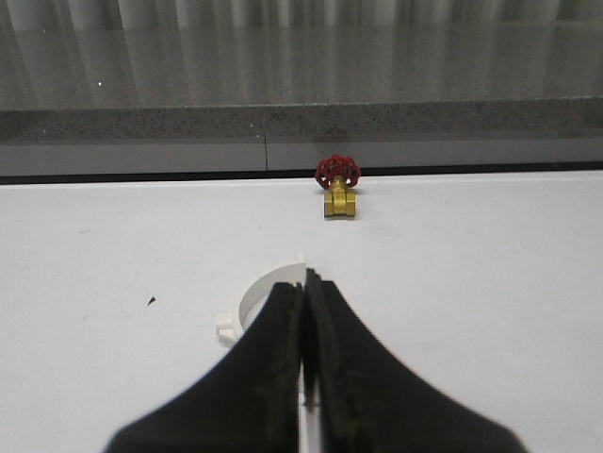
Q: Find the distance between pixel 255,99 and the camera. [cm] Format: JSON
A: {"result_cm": 55.1}
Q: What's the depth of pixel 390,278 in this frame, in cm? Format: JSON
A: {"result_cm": 40.4}
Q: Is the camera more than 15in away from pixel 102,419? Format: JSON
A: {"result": false}
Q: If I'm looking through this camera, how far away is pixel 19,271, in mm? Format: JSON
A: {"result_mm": 431}
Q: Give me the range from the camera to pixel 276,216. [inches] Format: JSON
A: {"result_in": 19.7}
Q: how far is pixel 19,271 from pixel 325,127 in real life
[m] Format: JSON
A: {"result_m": 0.348}
